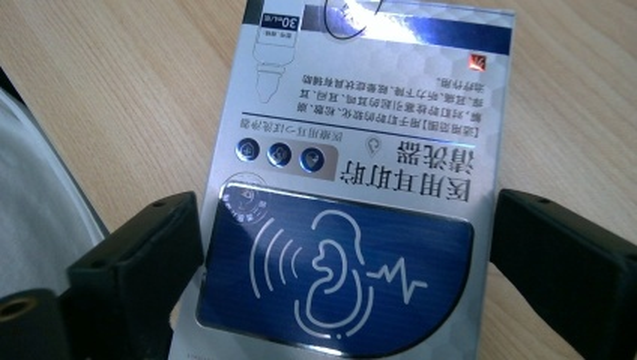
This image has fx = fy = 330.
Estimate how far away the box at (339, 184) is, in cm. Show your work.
True size ≈ 8.4 cm
Edge pixels: (211, 171), (495, 200)
Apparent size = sqrt((495 - 211)^2 + (200 - 171)^2) = 285 px
Depth = focal length * true size / apparent size = 330 * 8.4 / 285 = 9.7 cm
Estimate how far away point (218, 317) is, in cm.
9.5
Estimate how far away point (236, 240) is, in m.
0.10
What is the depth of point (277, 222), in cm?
9.7
